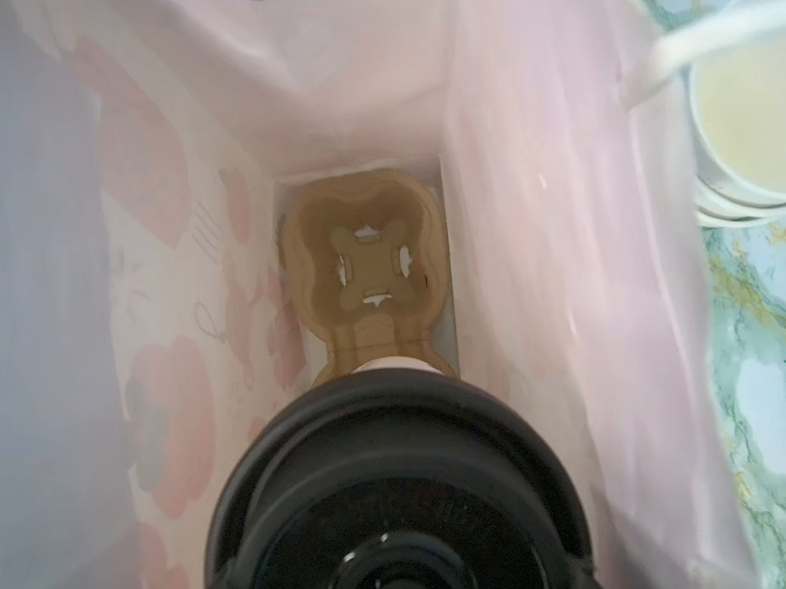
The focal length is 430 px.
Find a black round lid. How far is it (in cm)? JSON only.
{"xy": [399, 525], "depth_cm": 8.0}
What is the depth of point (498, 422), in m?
0.089
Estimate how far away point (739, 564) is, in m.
0.071
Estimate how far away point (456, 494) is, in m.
0.078
